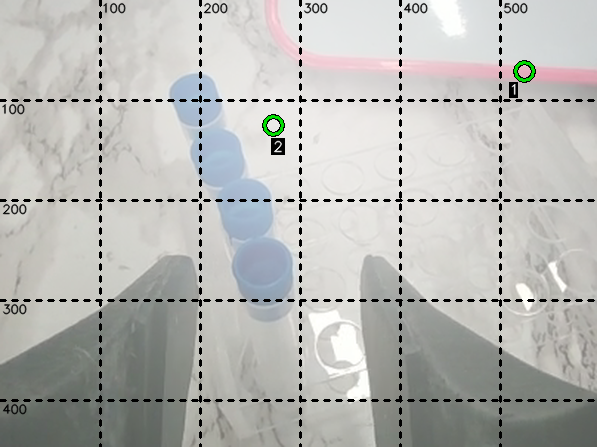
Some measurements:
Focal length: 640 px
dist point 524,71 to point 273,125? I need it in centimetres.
10.4
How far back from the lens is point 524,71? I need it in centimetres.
25.0
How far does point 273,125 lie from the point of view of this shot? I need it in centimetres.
27.5
